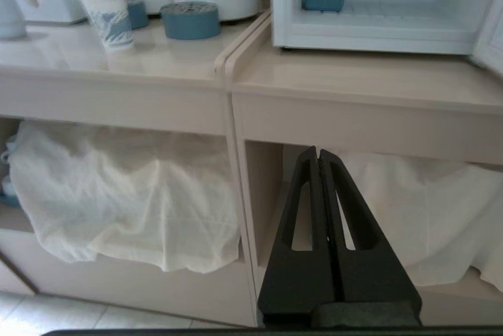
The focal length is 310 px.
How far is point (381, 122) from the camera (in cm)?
47.3
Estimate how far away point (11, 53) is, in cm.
55.9
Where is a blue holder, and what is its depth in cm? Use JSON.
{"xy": [191, 17], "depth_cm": 61.0}
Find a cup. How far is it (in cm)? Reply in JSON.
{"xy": [110, 31], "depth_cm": 54.6}
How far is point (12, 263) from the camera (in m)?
0.985
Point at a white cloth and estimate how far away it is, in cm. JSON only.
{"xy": [125, 190], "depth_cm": 79.7}
